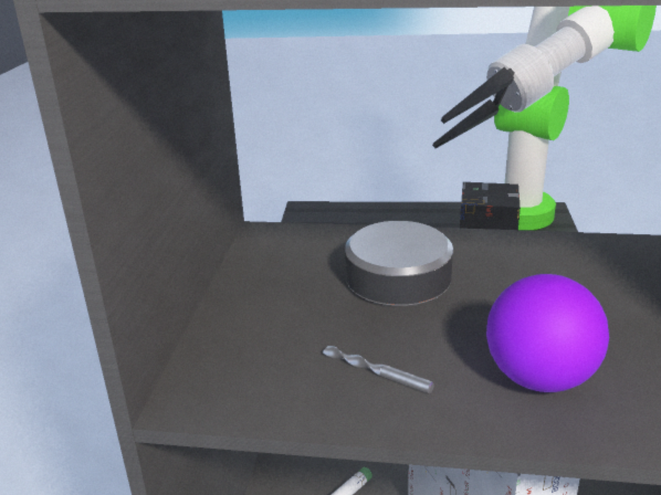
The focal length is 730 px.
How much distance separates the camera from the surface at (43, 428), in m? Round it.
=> ~1.77 meters
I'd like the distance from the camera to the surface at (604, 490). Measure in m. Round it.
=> ~0.73 meters
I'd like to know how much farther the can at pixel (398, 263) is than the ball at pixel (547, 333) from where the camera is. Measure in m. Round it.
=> ~0.12 meters
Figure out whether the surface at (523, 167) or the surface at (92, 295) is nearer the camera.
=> The surface at (92, 295)
